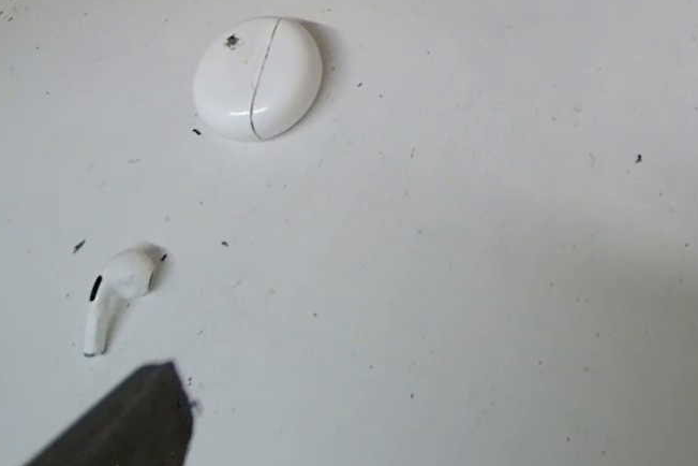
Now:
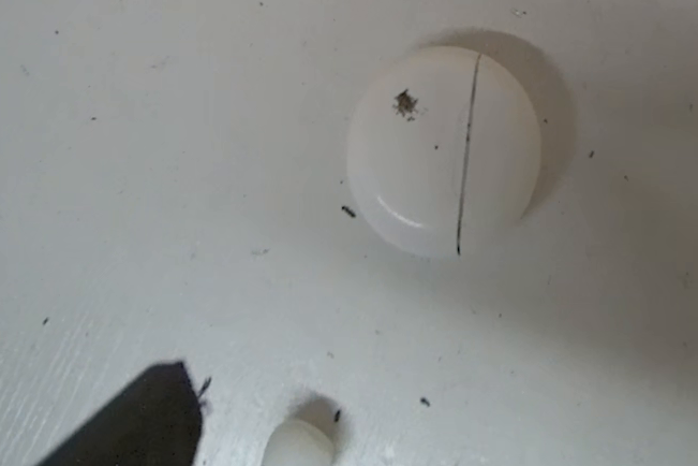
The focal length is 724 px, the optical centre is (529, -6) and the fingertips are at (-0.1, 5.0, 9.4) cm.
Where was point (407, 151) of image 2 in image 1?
[227, 67]
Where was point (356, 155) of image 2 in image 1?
[198, 81]
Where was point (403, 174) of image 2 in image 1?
[222, 81]
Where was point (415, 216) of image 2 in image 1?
[226, 108]
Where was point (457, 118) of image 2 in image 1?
[261, 45]
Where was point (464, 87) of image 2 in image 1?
[269, 29]
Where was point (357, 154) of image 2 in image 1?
[199, 80]
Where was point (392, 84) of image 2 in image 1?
[227, 34]
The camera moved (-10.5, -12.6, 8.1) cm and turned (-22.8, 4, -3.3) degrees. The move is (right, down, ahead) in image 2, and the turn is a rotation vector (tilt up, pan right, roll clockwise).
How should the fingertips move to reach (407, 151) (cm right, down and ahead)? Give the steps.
Match in image 1: (227, 67)
Lens distortion: small
Without the rotation = (227, 67) rotated by (22.8, -4, 3.3) degrees = (154, -252)
Disparity in y = -252 - 151 = -403 px
Pixels from centre = -252 - (-6) = -246 px
Depth = (focal length · move down - pixels from centre · move ahead) / disparity = (724 · (-12.6) - (-246) · 8.1) / (-403) = (-9122.4 - (-1992.6)) / (-403) = -7129.8 / (-403) = 17.7 cm
Right of the camera ≈ -3.0 cm
Down from the camera ≈ 3.6 cm
Offset = (right, down, depth) - fingertips = (-3.0, 3.6, 17.7) - (-0.1, 5.0, 9.4) = (-2.9, -1.4, 8.3) cm
Between the fingers? no
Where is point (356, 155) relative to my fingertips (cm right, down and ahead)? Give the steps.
Match in image 1: (198, 81)
Lens distortion: small
Without the rotation = (198, 81) rotated by (22.8, -4, 3.3) degrees = (124, -238)
Disparity in y = -238 - 155 = -393 px
Pixels from centre = -238 - (-6) = -232 px
Depth = (focal length · move down - pixels from centre · move ahead) / disparity = (724 · (-12.6) - (-232) · 8.1) / (-393) = (-9122.4 - (-1879.2)) / (-393) = -7243.2 / (-393) = 18.4 cm
Right of the camera ≈ -4.4 cm
Down from the camera ≈ 3.8 cm
Offset = (right, down, depth) - fingertips = (-4.4, 3.8, 18.4) - (-0.1, 5.0, 9.4) = (-4.3, -1.2, 9.0) cm
Between the fingers? no
